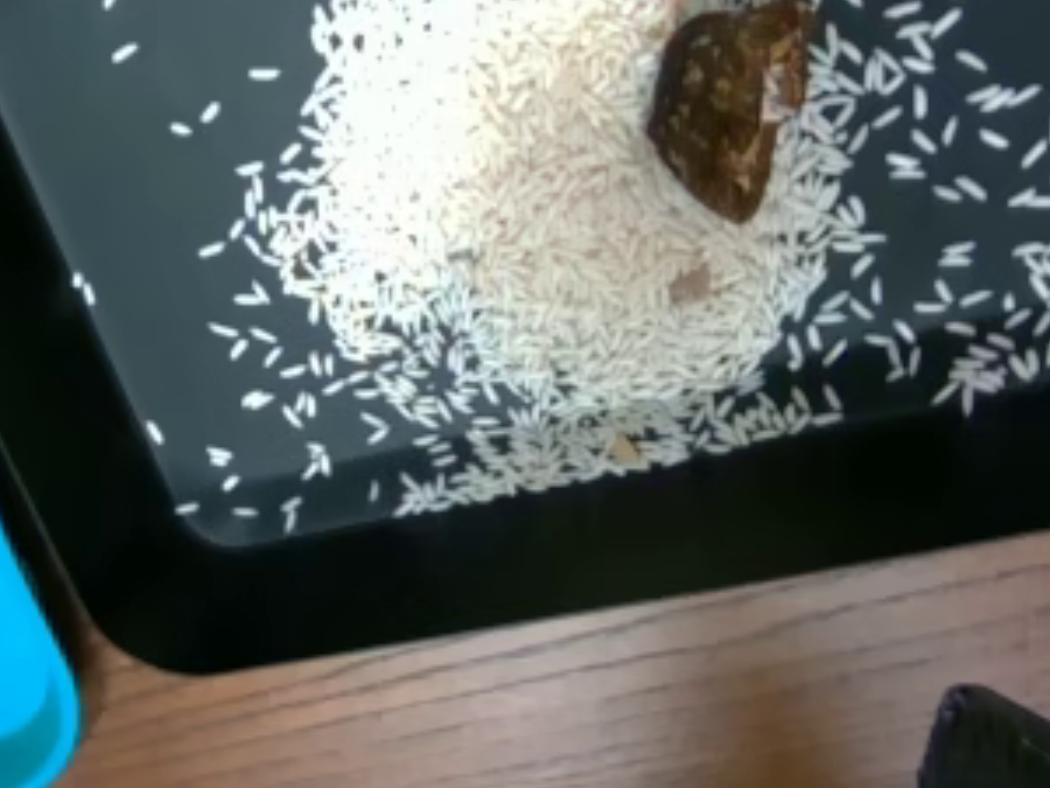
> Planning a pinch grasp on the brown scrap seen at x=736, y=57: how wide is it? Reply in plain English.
It's about 0.027 m across.
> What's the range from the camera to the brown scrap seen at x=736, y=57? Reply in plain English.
The camera is 0.214 m from the brown scrap seen at x=736, y=57.
